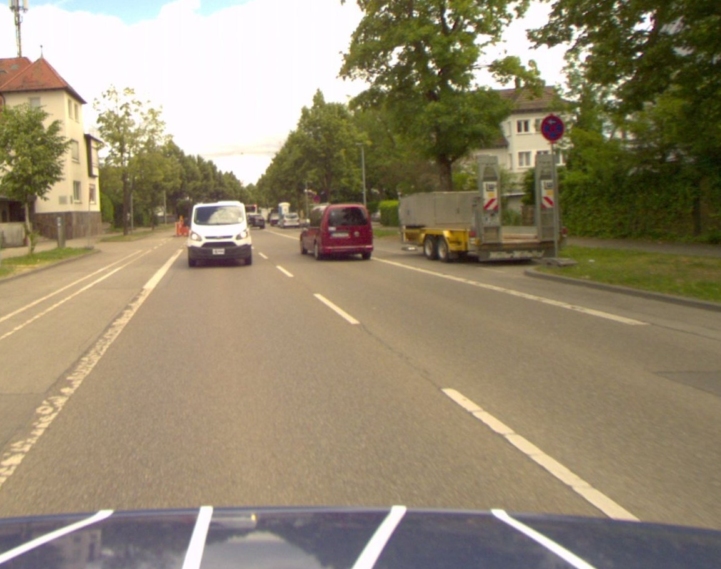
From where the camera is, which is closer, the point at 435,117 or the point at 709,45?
the point at 709,45

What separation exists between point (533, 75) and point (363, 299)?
18019mm

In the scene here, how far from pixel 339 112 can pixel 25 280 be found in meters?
38.4

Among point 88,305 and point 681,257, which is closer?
point 88,305

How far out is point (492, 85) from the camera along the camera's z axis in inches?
1115

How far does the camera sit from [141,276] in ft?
49.6

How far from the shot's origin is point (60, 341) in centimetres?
720

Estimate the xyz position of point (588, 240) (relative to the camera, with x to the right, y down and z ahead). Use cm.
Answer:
(754, -171, 2293)

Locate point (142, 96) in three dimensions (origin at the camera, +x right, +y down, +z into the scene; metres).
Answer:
(-16.47, -14.22, 39.62)

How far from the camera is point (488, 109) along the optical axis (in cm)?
2620

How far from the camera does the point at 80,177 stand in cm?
3828

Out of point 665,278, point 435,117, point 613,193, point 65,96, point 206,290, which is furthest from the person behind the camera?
point 65,96

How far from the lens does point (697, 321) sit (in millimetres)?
9200

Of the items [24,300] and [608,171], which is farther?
[608,171]

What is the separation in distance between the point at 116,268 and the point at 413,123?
51.0 feet

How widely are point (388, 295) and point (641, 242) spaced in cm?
1226

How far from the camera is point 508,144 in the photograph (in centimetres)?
5227

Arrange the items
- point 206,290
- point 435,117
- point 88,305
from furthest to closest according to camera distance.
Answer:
1. point 435,117
2. point 206,290
3. point 88,305

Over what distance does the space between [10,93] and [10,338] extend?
118ft

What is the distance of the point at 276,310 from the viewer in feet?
32.6

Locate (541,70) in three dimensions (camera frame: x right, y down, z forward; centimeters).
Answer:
(670, -847, 2428)

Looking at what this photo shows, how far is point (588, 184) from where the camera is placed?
914 inches

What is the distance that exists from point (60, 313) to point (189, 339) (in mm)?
3482
